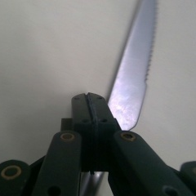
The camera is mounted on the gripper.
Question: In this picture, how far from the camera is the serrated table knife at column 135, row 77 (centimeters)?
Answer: 14 centimeters

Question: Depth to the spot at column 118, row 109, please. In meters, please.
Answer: 0.12 meters

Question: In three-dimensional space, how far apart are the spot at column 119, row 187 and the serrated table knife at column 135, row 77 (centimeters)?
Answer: 9 centimeters

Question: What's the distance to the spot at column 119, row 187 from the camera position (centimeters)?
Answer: 7 centimeters

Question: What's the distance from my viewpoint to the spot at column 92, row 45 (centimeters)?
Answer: 13 centimeters

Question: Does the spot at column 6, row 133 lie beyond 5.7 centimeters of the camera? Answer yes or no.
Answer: Yes

